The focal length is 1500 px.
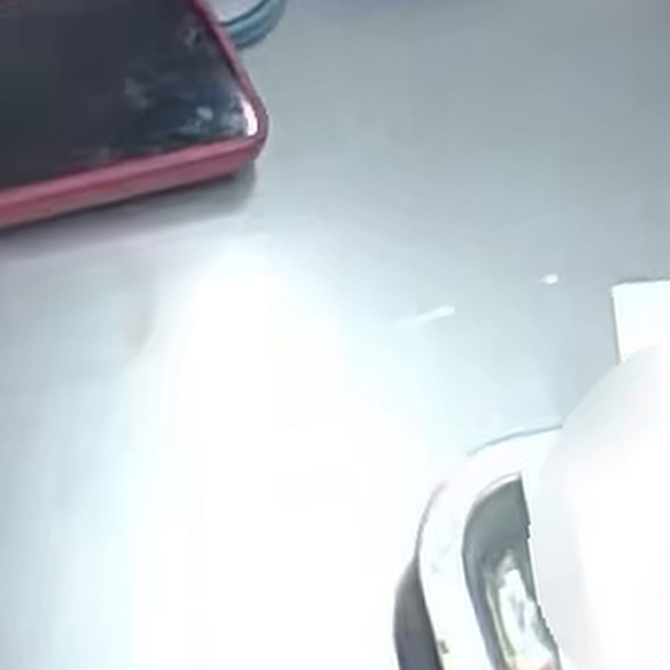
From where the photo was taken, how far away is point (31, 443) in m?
0.376

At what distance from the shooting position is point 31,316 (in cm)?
39.7

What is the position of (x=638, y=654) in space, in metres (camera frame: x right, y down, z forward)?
(0.071, 0.075, 0.365)

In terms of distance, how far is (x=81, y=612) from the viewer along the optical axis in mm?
354

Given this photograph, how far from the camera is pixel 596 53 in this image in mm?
531

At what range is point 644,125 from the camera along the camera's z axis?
514 millimetres

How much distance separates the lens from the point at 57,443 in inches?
14.87

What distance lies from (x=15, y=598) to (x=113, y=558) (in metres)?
0.026

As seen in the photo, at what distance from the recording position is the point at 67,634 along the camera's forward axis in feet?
1.151

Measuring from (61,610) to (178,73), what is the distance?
6.87 inches

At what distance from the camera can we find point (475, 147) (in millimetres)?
499

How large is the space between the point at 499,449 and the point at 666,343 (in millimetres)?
53

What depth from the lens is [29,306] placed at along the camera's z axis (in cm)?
39.9

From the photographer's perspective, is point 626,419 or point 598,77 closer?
point 626,419

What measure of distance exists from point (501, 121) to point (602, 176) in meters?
0.039

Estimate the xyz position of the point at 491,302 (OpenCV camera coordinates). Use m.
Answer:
(0.045, -0.010, 0.442)

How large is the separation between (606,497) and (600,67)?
0.656 feet

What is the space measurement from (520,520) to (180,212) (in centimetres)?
13.3

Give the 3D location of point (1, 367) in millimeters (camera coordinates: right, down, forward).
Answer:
(-87, 8, 386)

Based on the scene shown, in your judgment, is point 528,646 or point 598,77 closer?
point 528,646
